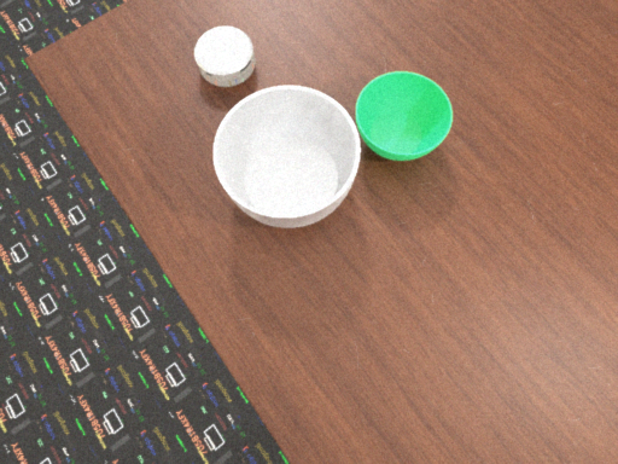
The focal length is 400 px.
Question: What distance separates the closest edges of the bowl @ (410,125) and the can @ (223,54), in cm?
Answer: about 17.4 centimeters

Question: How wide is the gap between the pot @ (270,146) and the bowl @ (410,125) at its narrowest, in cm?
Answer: about 1.6 centimeters

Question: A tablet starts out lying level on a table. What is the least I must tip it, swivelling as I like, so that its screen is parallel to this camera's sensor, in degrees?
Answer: about 17 deg

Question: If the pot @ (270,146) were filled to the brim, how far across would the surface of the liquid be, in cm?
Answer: about 16.4 centimeters

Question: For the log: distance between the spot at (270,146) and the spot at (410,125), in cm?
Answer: about 20.1 centimeters

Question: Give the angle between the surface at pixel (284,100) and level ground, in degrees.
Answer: about 87 deg

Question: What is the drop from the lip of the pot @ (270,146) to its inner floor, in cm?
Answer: about 8.3 centimeters

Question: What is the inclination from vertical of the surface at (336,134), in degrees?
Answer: about 14 deg

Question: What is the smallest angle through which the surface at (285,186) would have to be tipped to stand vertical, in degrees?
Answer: about 90 deg

